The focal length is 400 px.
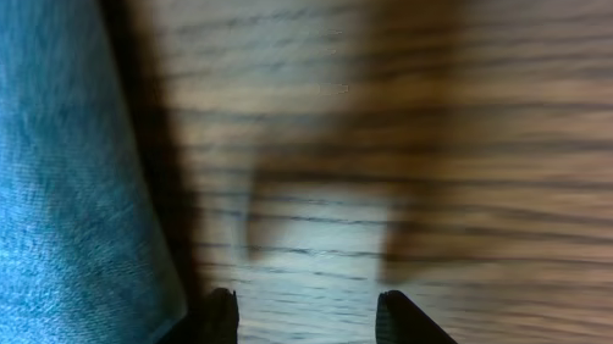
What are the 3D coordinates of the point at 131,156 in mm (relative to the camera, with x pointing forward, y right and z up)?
(96, -43, 4)

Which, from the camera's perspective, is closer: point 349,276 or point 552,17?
point 552,17

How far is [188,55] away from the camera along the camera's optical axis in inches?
3.38

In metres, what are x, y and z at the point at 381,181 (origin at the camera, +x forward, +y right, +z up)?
(0.093, 0.018, -0.002)

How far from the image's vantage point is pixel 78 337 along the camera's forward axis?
0.103m

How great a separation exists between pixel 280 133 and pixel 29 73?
0.052 metres

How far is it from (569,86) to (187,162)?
86 mm

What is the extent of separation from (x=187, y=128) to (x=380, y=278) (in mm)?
62

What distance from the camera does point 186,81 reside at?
0.088 m

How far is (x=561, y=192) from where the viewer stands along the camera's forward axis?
89mm

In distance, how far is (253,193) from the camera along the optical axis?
0.098 metres

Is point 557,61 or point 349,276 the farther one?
point 349,276

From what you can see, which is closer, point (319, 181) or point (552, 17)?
point (552, 17)

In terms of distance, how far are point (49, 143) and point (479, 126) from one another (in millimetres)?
92

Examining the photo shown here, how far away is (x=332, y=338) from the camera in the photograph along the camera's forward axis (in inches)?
4.56

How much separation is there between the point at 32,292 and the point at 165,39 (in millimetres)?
71

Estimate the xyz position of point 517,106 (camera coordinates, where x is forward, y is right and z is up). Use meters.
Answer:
(0.082, 0.044, 0.014)

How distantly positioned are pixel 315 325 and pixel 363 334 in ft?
0.046

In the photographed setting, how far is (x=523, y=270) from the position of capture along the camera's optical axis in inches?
3.89

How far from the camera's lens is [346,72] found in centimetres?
8.3

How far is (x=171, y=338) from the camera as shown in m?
0.068
